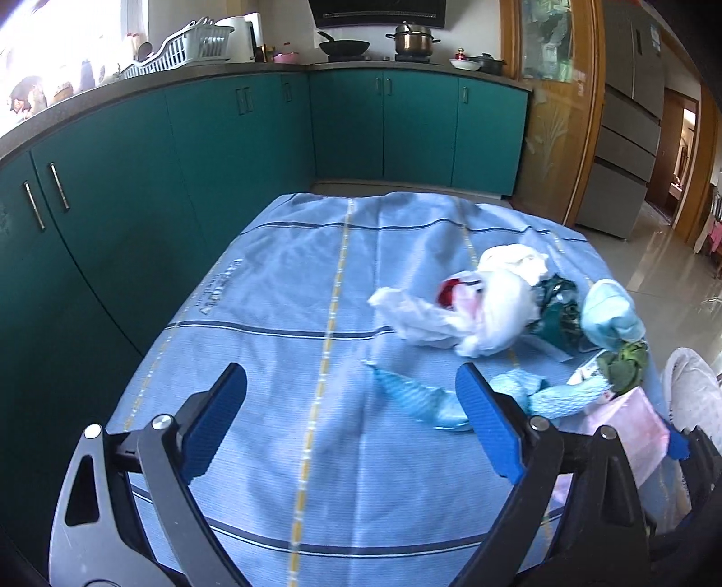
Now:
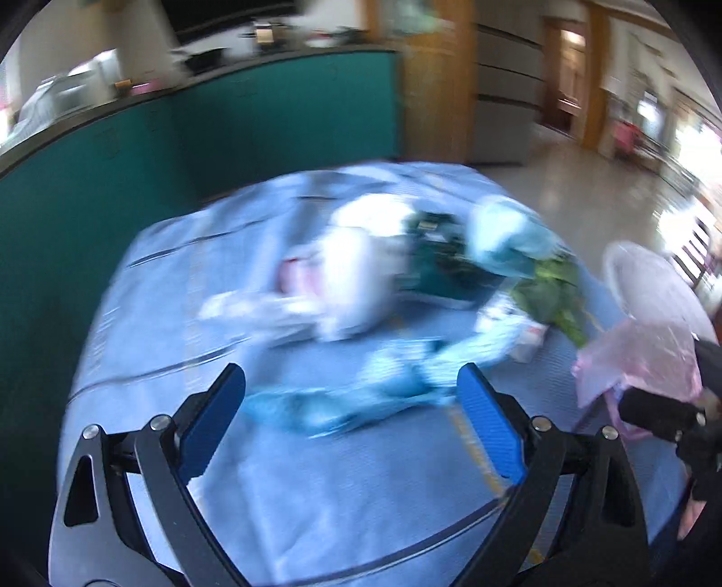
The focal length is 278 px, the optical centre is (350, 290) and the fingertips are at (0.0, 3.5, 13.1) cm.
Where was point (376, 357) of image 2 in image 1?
[502, 379]
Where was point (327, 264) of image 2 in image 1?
[488, 295]
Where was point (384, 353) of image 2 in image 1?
[509, 377]
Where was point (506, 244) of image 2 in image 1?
[611, 322]
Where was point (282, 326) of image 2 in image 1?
[432, 331]
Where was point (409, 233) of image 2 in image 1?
[540, 287]
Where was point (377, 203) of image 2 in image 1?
[522, 253]
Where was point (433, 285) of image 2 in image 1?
[552, 336]
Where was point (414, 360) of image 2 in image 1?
[529, 390]
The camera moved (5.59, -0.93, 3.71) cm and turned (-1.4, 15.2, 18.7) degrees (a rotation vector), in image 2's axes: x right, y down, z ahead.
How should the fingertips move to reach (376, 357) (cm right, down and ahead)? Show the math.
In image 1: (502, 379)
Lens distortion: too large to triangulate
Depth ≈ 14.3 cm
Right of the camera = (x − centre x) × depth / focal length = (376 − 350) × 14.3 / 278 = 1.3 cm
Down from the camera = (y − centre y) × depth / focal length = (357 − 290) × 14.3 / 278 = 3.4 cm
From the fingertips = (right, down, depth) − fingertips = (1.3, 3.4, 14.3) − (0.0, 3.5, 13.1) = (1.3, -0.1, 1.2) cm
Between the fingers? maybe
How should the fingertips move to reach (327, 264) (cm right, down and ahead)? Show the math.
In image 1: (488, 295)
Lens distortion: too large to triangulate
Depth ≈ 15.3 cm
Right of the camera = (x − centre x) × depth / focal length = (327 − 350) × 15.3 / 278 = -1.3 cm
Down from the camera = (y − centre y) × depth / focal length = (264 − 290) × 15.3 / 278 = -1.4 cm
From the fingertips = (right, down, depth) − fingertips = (-1.3, -1.4, 15.3) − (0.0, 3.5, 13.1) = (-1.3, -4.9, 2.2) cm
Between the fingers? no
